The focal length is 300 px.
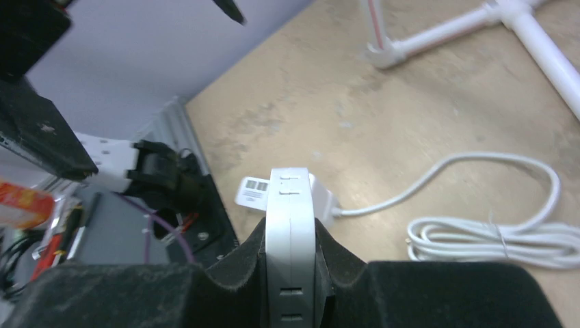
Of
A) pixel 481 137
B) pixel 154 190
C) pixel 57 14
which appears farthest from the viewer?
pixel 154 190

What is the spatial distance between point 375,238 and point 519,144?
0.701 feet

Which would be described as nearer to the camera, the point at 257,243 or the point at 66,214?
the point at 257,243

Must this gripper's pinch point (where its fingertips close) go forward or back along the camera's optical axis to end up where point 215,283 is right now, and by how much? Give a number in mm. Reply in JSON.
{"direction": "back", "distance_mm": 115}

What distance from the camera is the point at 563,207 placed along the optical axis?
1.056 feet

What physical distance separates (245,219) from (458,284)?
1.552ft

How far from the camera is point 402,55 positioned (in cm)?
47.1

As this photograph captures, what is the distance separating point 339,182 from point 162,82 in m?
0.479

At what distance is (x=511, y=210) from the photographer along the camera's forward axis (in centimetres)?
34.1

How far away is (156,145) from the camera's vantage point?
1.464 ft

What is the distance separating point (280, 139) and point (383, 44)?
0.740 feet

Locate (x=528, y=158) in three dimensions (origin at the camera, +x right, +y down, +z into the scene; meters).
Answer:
(0.274, -0.011, 0.345)

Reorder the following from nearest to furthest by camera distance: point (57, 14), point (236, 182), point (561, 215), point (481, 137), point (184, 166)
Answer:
point (57, 14)
point (561, 215)
point (481, 137)
point (236, 182)
point (184, 166)

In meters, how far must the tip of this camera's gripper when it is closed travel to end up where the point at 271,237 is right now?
0.049

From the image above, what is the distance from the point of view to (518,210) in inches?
13.33

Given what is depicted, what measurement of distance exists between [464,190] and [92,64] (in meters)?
0.687

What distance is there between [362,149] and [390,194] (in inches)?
3.28

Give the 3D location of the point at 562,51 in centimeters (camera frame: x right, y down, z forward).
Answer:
(35.6, -15.5, 39.2)

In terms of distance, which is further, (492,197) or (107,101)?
(107,101)

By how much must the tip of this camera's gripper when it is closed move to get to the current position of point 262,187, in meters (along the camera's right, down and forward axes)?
(-0.049, 0.004, 0.315)

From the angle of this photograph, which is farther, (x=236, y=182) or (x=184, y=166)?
(x=184, y=166)

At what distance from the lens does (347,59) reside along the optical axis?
0.541 m

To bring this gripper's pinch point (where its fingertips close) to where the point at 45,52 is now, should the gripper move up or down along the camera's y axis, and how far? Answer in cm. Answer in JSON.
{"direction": "up", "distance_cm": 9.1}

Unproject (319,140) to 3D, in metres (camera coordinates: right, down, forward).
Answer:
(0.039, -0.046, 0.494)

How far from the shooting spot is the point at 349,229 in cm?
41.1

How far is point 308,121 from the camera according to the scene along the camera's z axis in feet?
1.706

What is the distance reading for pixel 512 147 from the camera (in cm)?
36.8
